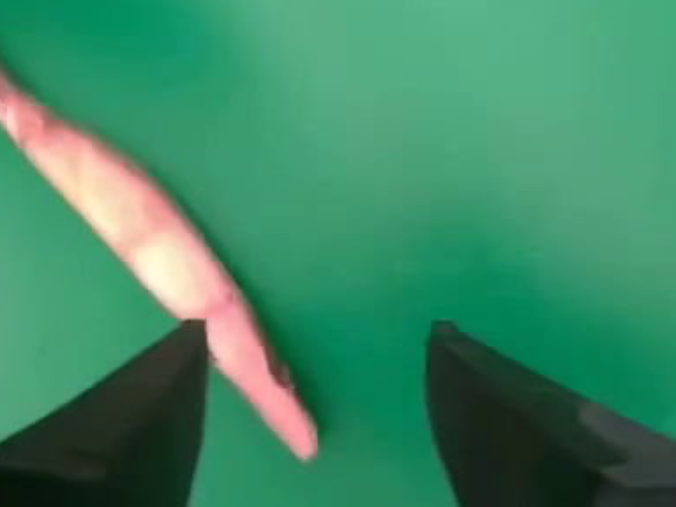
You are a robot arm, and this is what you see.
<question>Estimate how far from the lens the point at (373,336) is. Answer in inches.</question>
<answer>5.4 inches.</answer>
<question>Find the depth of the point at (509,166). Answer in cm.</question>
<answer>13.1 centimetres.</answer>
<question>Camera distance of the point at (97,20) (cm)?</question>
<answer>14.8 centimetres.</answer>
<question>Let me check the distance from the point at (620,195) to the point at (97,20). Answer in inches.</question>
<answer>5.4 inches.</answer>
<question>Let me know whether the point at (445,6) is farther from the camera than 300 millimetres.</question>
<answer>Nope.</answer>
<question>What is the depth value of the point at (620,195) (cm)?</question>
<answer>12.8 centimetres.</answer>
